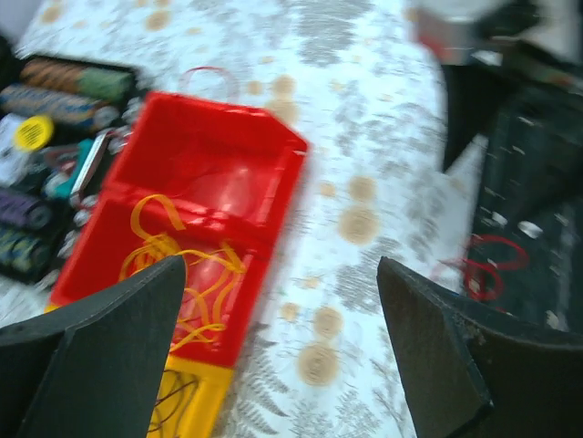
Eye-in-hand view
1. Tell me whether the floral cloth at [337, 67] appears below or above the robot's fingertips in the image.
above
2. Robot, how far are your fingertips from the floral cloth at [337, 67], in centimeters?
37.2 cm
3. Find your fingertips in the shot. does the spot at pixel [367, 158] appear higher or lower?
higher
